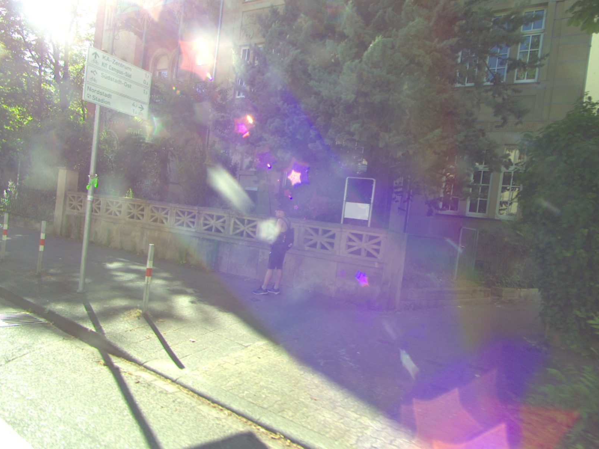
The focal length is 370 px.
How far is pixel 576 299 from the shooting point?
4.92 metres

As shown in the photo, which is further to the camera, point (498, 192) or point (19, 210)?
point (19, 210)

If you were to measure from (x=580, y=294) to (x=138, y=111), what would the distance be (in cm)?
708

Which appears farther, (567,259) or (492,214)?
(492,214)

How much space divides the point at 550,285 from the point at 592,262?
60cm

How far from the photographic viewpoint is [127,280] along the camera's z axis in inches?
272

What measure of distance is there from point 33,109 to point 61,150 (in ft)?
45.3

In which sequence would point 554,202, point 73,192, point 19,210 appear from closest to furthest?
point 554,202 < point 73,192 < point 19,210

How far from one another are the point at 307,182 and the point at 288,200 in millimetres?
750

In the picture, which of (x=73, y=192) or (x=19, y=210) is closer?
(x=73, y=192)

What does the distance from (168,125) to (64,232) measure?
15.2 ft

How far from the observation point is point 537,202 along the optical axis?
483cm

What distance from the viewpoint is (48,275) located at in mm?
6603

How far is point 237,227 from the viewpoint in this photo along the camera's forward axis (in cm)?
840

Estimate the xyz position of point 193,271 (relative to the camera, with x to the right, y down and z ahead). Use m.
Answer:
(-2.40, 1.03, 8.44)

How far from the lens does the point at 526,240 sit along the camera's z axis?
31.0ft

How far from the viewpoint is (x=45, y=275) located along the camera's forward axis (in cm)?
656

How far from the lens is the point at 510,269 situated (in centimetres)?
963

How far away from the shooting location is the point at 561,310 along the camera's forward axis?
513 centimetres

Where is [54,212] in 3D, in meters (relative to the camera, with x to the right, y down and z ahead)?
(-7.82, -0.37, 12.09)

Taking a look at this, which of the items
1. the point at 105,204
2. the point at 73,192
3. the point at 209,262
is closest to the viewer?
the point at 209,262

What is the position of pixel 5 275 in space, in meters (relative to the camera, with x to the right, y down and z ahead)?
(-4.93, 0.83, 6.36)

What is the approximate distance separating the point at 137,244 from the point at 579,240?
375 inches
